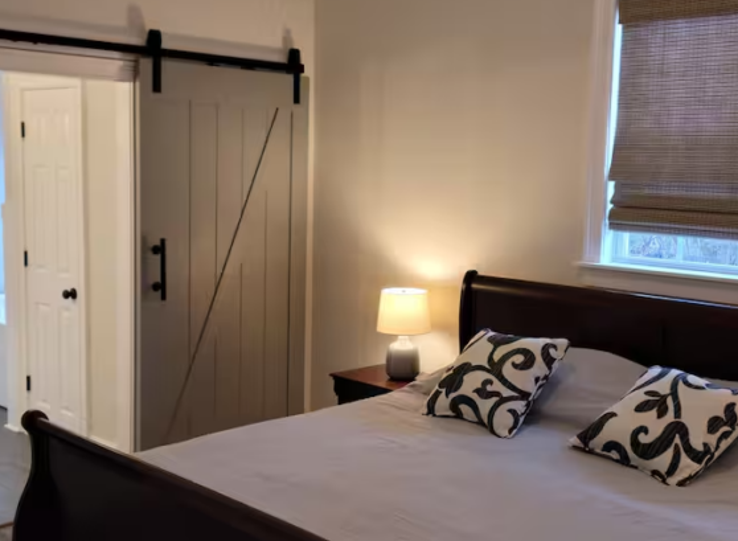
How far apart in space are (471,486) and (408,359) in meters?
1.54

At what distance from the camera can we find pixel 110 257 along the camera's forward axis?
4.64 m

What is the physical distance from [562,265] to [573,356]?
0.52m

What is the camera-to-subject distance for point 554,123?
3877 millimetres

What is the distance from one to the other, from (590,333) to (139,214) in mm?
2055

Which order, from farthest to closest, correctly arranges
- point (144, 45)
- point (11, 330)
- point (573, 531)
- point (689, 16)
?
1. point (11, 330)
2. point (144, 45)
3. point (689, 16)
4. point (573, 531)

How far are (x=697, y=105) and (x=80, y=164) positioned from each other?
2.97 meters

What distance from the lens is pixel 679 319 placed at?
340 centimetres

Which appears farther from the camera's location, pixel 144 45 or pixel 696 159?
pixel 144 45

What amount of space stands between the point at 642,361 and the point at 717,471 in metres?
0.74

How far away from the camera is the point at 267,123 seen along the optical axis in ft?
15.3

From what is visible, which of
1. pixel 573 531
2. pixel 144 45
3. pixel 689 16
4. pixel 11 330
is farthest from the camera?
pixel 11 330

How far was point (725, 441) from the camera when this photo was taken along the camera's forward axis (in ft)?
9.31

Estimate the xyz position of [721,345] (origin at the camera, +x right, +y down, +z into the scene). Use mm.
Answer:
(1237, 264, 3293)

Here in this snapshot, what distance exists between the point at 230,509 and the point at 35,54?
245 centimetres

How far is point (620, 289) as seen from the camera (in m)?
3.70

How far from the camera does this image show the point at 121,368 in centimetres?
444

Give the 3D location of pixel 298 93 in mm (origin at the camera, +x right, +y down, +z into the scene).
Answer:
(-359, -901, 4772)

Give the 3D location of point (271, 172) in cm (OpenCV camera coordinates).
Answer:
(-49, -49, 472)

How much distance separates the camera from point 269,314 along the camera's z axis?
482 cm

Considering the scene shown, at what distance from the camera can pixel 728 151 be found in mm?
3412

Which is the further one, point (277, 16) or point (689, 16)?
point (277, 16)
